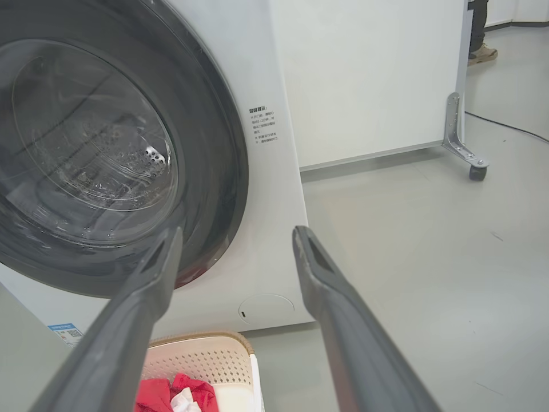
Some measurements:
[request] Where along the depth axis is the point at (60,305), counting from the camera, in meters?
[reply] 0.516
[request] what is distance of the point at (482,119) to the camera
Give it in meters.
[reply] 1.303
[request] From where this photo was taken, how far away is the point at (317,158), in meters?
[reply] 1.082
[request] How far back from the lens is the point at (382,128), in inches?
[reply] 40.0
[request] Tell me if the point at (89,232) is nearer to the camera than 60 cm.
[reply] Yes.
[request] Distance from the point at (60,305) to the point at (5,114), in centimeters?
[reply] 36.8
